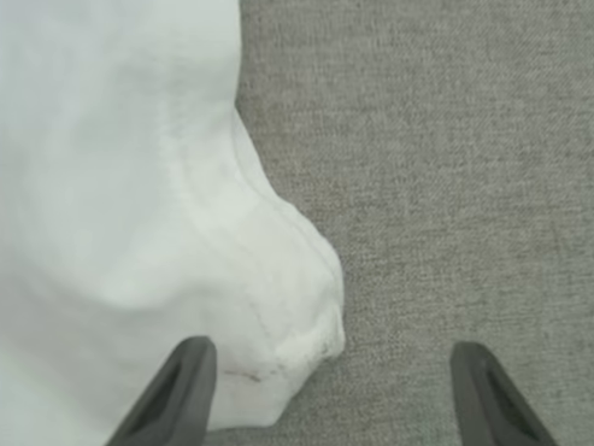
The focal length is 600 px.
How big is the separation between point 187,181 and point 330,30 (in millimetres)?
60

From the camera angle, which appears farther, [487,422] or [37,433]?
[37,433]

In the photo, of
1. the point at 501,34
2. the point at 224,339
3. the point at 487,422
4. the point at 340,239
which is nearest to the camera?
the point at 487,422

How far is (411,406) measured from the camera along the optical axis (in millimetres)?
127

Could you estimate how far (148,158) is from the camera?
0.384ft

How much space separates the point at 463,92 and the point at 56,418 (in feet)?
0.397

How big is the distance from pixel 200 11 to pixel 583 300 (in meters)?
0.106

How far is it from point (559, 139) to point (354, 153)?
0.052 meters

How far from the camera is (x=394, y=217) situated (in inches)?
5.46

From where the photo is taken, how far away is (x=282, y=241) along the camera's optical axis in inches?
4.52

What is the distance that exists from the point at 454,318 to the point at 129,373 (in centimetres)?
7.2

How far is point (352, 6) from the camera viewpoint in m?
0.155

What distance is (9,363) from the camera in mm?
121

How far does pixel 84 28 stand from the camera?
117mm

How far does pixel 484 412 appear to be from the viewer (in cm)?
8.5

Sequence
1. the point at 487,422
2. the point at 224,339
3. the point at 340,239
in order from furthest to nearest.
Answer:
1. the point at 340,239
2. the point at 224,339
3. the point at 487,422

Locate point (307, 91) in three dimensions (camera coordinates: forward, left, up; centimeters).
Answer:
(14.7, -0.3, 3.1)

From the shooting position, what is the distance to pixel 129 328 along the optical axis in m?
0.110

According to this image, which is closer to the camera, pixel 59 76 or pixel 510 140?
pixel 59 76

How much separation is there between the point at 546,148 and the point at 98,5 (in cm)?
10.6

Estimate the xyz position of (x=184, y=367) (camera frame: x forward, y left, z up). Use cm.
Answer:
(9.4, 1.8, -2.3)

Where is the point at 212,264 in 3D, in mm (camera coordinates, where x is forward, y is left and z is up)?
(111, 16, -8)

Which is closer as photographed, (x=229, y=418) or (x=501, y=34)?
(x=229, y=418)
